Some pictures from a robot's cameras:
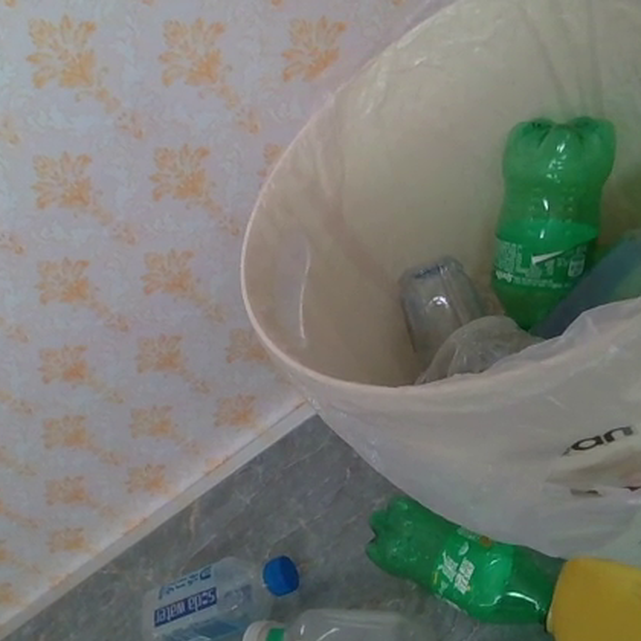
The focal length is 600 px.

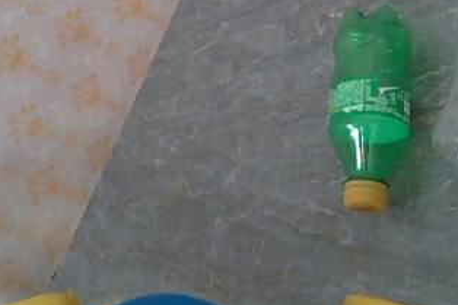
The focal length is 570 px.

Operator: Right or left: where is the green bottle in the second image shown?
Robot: right
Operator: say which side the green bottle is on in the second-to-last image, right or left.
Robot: right
